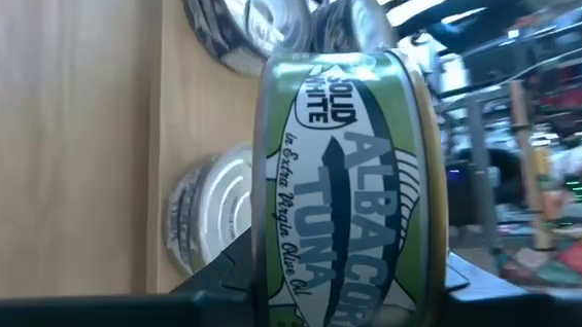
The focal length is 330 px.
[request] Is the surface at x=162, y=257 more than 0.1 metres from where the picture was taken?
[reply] yep
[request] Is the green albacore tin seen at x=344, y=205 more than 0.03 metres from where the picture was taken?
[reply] yep
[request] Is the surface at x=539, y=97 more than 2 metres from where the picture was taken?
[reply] yep
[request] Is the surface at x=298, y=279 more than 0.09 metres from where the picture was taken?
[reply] nope
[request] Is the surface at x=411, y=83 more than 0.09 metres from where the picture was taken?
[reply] nope
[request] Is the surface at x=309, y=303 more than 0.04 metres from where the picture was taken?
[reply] yep
